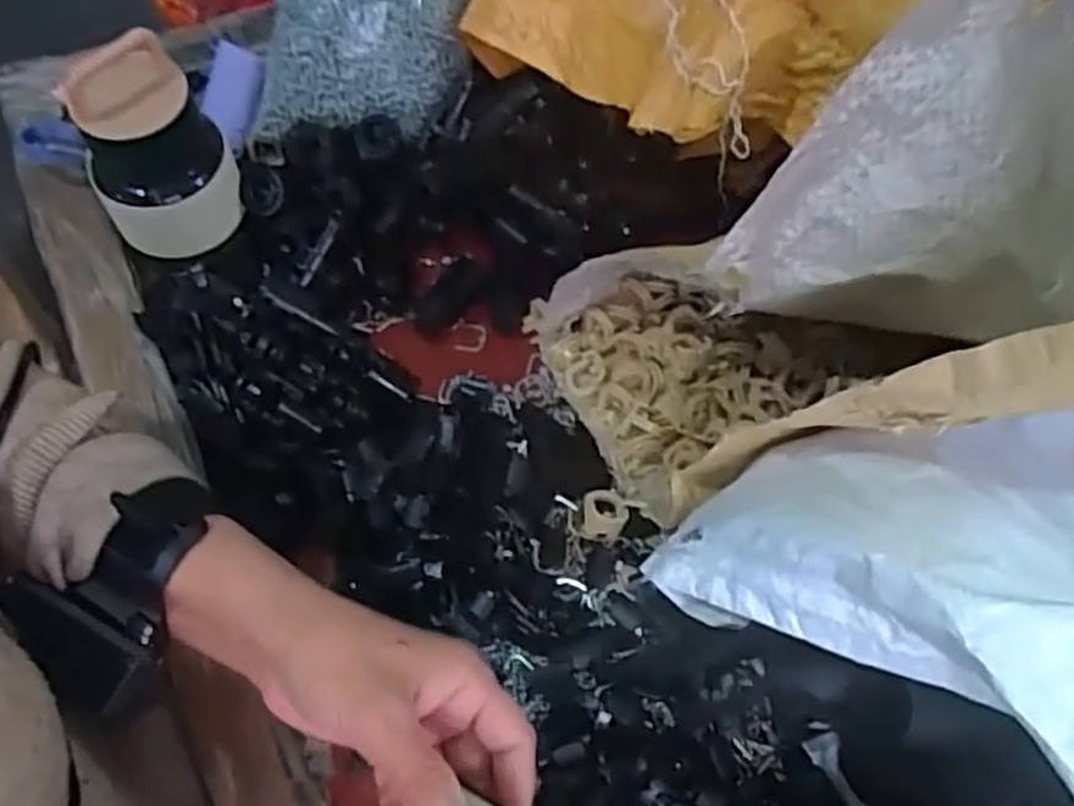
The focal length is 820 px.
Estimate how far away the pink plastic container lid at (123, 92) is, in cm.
41.9
